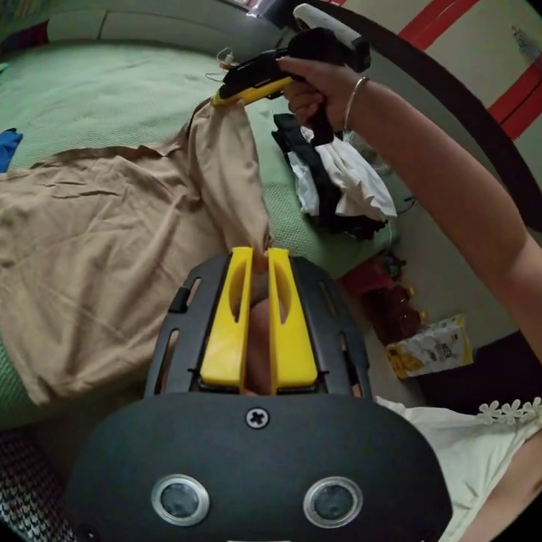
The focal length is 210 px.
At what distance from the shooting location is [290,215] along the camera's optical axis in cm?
53.5

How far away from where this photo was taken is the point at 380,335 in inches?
55.41

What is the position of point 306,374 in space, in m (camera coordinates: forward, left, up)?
(0.068, -0.013, -0.036)

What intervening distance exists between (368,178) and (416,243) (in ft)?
2.983

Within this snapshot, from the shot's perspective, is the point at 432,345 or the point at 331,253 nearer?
the point at 331,253

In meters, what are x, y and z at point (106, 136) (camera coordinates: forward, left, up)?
(0.327, 0.387, 0.314)

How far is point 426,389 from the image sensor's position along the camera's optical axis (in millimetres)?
1381

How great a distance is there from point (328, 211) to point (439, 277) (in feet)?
3.730

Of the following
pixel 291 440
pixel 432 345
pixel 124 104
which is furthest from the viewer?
pixel 432 345

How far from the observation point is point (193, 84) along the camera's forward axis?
647mm

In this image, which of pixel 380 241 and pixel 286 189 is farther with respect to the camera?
pixel 380 241

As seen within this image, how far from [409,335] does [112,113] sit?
1906 mm

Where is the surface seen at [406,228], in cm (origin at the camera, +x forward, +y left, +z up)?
(118.4, -89.6, 26.9)

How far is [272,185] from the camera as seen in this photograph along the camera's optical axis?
0.554 meters

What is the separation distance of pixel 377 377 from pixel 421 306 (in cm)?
57.7

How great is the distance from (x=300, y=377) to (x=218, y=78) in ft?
4.359

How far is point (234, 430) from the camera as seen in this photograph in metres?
0.045

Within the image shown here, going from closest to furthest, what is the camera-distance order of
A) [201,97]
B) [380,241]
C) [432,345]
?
1. [201,97]
2. [380,241]
3. [432,345]

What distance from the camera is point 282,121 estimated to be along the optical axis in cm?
58.1

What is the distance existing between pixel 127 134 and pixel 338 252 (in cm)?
66.9

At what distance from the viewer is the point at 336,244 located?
606 millimetres

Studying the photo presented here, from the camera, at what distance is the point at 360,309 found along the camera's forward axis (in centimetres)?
142.8
